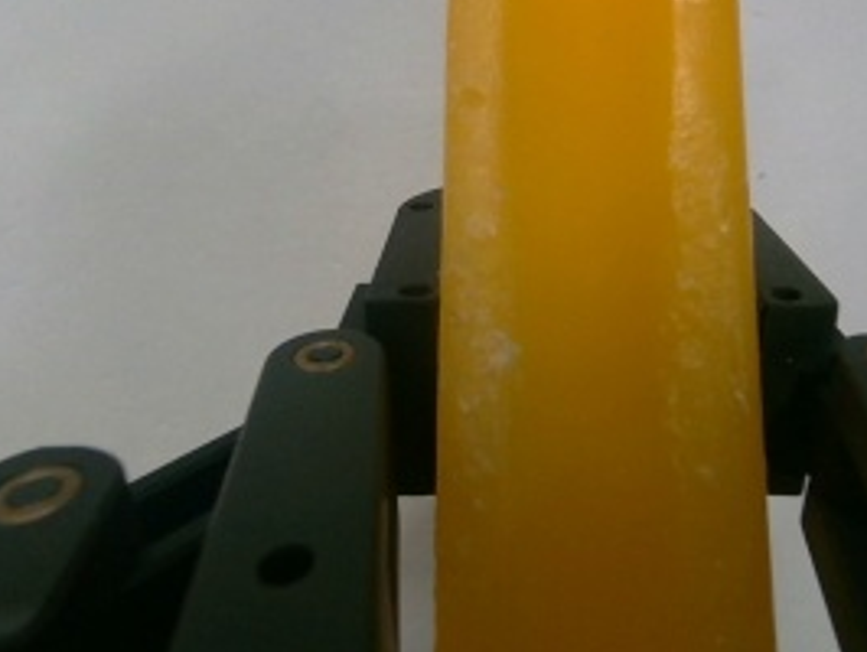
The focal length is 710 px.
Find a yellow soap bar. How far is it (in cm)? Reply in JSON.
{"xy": [604, 536], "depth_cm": 6.9}
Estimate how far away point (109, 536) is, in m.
0.057
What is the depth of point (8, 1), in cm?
16.2
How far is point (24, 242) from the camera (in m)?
0.151
